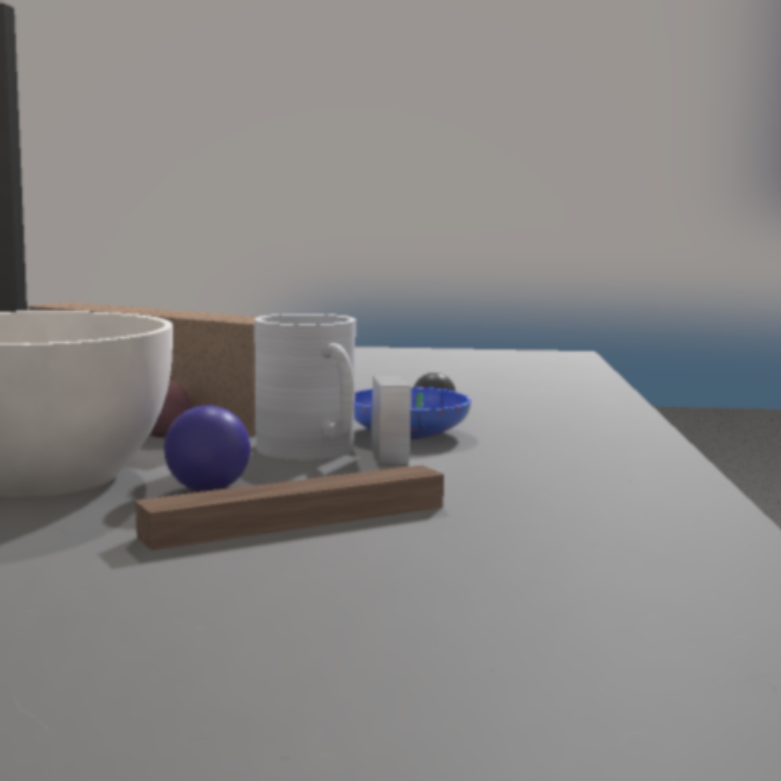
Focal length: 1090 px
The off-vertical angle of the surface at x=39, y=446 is 26°.
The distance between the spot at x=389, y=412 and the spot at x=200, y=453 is 15.9 cm.
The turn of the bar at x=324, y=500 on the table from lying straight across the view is 30°.
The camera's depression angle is 10°.
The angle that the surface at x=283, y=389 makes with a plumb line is 0°.
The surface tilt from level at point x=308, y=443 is 90°.
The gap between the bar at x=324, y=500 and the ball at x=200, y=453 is 4.7 cm.
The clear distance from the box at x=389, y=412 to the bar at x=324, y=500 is 8.5 cm.
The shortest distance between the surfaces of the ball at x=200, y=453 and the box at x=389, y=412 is 10.8 cm.
